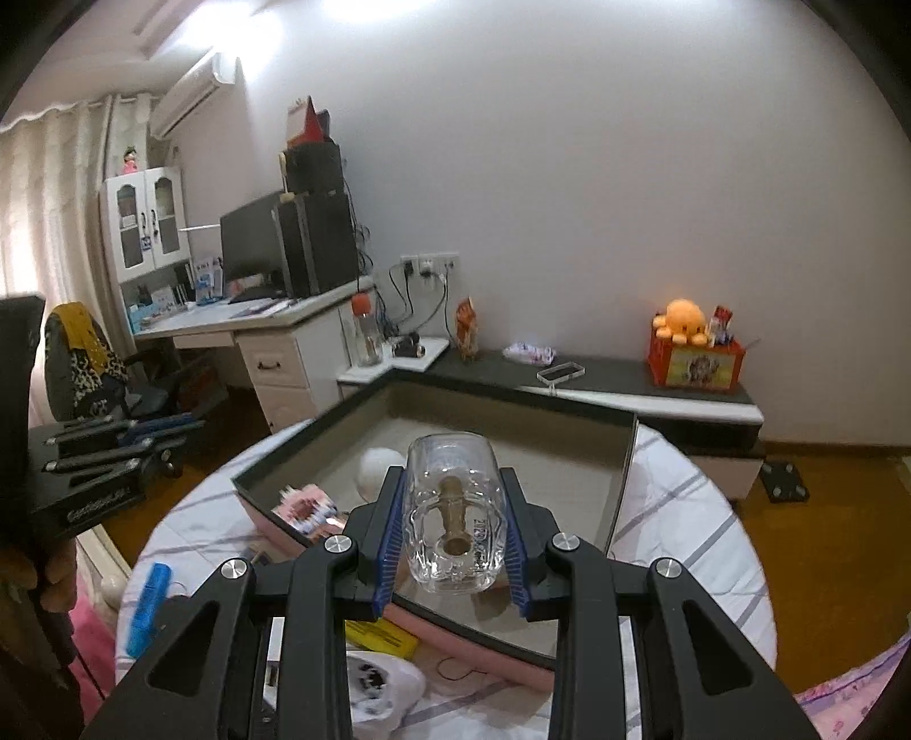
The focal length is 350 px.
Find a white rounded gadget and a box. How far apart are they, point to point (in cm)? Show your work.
White rounded gadget: pixel (377, 461), depth: about 24.4 cm
Box: pixel (678, 366), depth: about 96.1 cm
Difference across the image: about 80.5 cm
Depth difference = 96.1 - 24.4 = 71.7 cm
Straight-line distance = sqrt(difference across the image^2 + depth difference^2) = sqrt(80.5^2 + 71.7^2) = 107.8 cm
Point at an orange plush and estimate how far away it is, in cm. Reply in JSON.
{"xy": [681, 325], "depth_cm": 91.5}
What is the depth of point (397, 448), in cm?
36.6
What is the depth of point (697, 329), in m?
0.895
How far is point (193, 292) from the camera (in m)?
1.830
